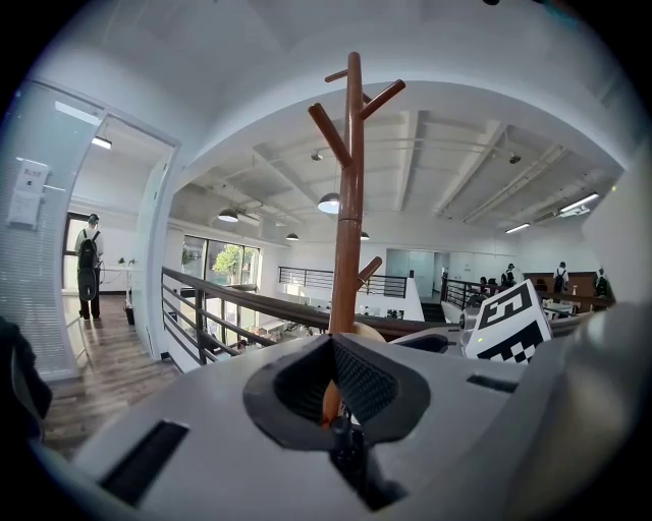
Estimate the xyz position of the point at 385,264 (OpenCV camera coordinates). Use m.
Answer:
(2.298, 0.205, 5.773)

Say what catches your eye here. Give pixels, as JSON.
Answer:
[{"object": "hanger", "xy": [328, 400]}]

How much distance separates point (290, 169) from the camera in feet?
11.20

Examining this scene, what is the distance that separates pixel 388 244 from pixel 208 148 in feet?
19.03

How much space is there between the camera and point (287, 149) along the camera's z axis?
272.2 cm

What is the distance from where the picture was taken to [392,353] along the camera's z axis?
0.07 m

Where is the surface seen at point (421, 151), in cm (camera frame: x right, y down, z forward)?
(200.9, -229.6, 257.0)

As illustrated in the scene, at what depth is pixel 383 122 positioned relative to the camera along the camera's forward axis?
2107 mm

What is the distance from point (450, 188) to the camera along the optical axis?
134.07 inches

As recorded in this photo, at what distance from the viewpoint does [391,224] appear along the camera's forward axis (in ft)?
18.37

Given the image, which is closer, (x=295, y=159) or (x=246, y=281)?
(x=295, y=159)

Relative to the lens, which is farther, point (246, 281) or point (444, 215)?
point (246, 281)

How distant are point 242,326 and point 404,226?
24.260 ft

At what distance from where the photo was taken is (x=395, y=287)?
18.135ft

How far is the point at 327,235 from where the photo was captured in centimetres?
615.7

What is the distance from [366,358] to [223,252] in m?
6.43

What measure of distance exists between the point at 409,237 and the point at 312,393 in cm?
622.6
